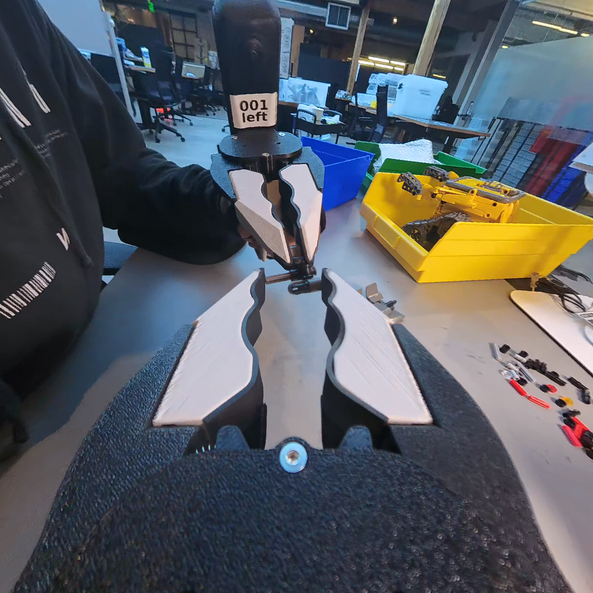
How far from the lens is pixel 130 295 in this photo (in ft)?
0.920

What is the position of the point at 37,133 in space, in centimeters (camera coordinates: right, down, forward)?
(-20.8, -13.1, 19.9)

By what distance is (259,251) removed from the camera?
20.5 cm

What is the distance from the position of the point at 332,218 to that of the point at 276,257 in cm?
40.3

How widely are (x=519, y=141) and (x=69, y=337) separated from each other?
5.977 m

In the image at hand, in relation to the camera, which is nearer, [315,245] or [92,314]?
[315,245]

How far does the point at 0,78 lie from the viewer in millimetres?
174

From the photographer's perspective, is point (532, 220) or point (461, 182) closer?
point (461, 182)

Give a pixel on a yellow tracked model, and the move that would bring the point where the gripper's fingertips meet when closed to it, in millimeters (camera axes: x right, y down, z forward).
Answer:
(465, 199), offset (247, -128, 211)

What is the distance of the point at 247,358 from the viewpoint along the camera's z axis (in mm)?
79

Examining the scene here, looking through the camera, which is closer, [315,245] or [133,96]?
[315,245]

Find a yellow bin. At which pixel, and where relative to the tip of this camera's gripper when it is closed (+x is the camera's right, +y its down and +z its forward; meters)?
(481, 256), offset (0.264, -0.042, 0.203)

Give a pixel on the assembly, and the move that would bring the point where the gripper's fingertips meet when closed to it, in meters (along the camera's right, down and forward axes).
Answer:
[301,284], offset (0.003, 0.008, -0.012)

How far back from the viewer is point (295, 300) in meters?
0.311

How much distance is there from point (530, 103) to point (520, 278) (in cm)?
550.5

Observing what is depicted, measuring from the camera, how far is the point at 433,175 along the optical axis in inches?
18.39

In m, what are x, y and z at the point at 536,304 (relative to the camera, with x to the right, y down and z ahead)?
(0.349, 0.012, 0.361)

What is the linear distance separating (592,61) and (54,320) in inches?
224.66

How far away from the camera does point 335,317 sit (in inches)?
4.01

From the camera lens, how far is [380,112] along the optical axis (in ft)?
9.879
